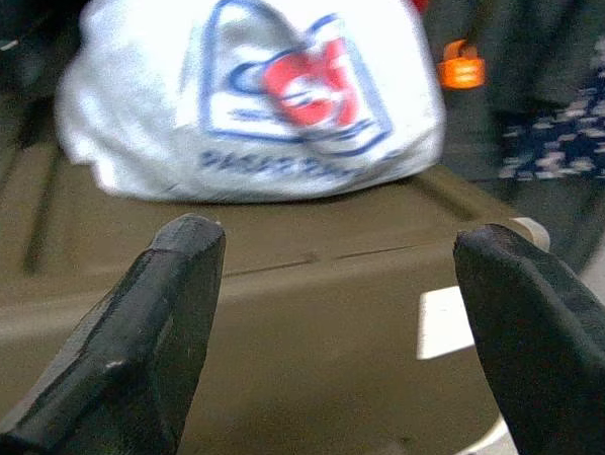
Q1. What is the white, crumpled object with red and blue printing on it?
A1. A plastic bag

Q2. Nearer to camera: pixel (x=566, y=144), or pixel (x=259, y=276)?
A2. Pixel (x=259, y=276).

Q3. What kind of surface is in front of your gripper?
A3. It is a brownish, smooth-looking surface with a rounded edge and grooves on top.

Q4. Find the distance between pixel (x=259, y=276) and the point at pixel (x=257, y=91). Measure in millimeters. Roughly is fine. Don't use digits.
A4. One hundred thirty-six millimetres.

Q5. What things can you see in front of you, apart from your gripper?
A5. A printed plastic bag, an orange tag, a white label and patterned fabric

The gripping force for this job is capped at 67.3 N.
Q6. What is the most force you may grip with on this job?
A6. You may grip with at most 67.3 N.

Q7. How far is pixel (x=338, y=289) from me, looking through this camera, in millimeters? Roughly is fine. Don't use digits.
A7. Two hundred sixty-eight millimetres.

